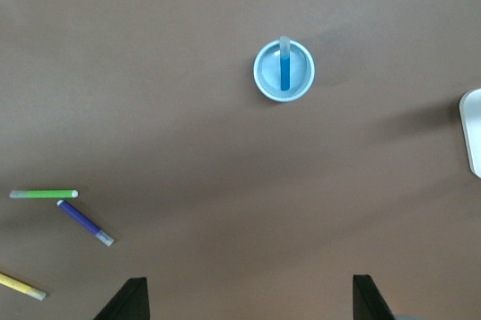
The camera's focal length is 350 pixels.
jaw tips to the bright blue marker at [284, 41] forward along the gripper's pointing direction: 347 mm
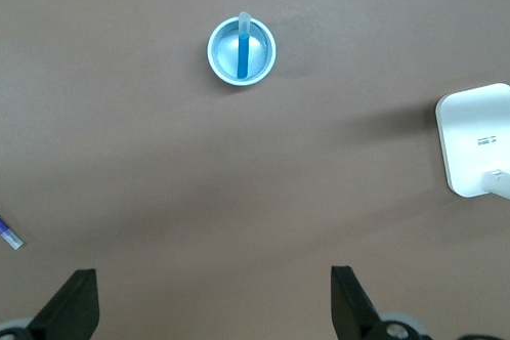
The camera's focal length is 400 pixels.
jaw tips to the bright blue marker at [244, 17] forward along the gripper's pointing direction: 375 mm
